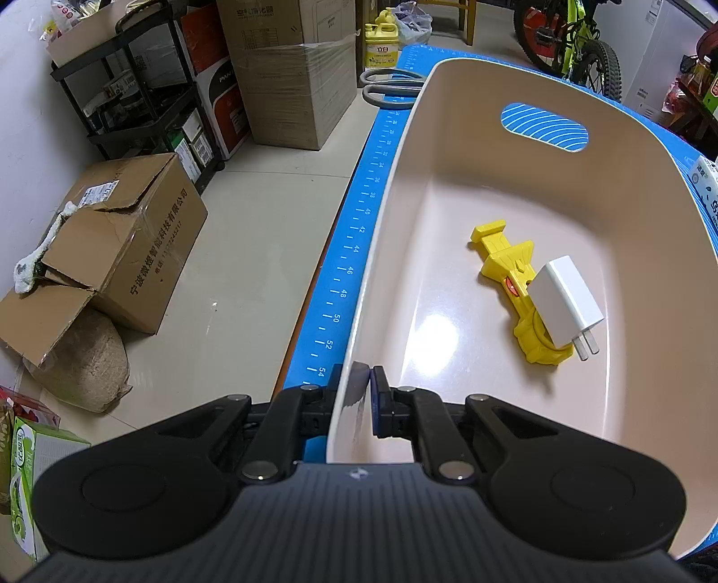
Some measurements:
Prompt: the depth at the blue mat at (354, 250)? Give it in mm. Tell me briefly.
Response: Roughly 247 mm from the viewpoint.

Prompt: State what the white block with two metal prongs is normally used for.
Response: It is normally plugged into a wall outlet to charge electronic devices.

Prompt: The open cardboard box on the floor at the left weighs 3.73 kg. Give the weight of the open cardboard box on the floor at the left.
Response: 3.73 kg

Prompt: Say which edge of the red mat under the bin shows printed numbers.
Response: The mat is blue, not red, and numbers are printed along its left edge.

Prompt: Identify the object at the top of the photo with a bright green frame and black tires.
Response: It is a bicycle.

